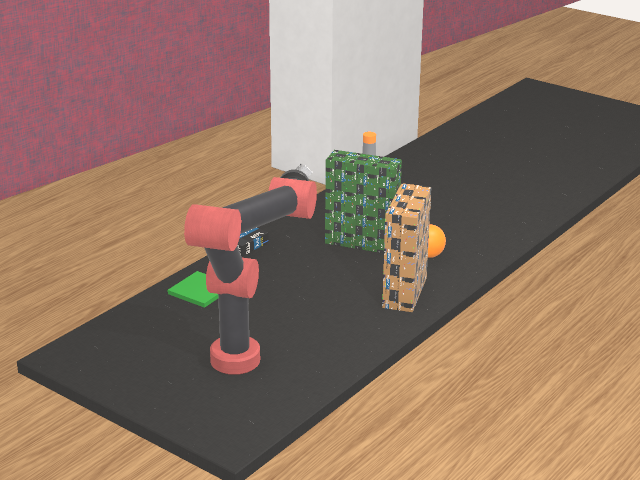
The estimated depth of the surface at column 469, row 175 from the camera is three hundred ten centimetres.
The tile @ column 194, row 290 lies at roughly two hundred fifty-six centimetres from the camera.
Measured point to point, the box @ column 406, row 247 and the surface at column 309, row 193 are twenty-five centimetres apart.
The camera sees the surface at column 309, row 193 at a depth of two hundred thirty-two centimetres.
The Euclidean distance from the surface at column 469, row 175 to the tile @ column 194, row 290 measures eighty-eight centimetres.
